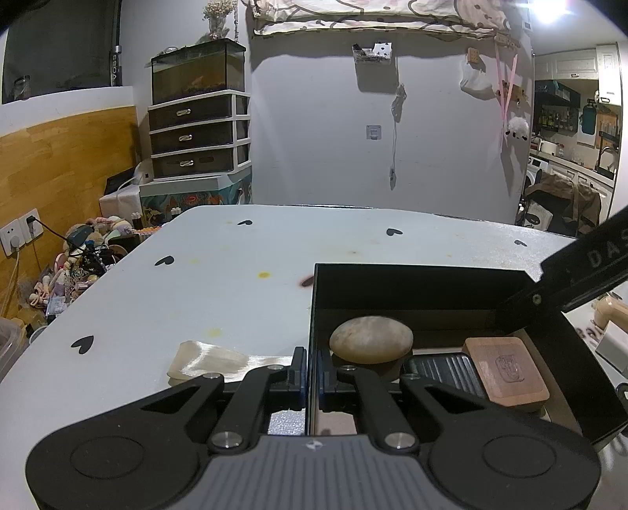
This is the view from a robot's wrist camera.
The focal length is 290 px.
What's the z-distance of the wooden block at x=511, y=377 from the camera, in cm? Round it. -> Its depth is about 18 cm.
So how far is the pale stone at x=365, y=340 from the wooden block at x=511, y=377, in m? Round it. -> Estimated: 0.12 m.
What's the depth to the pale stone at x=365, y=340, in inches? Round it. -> The pale stone at x=365, y=340 sits about 8 in away.
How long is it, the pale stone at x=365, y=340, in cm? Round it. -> Probably 7 cm.
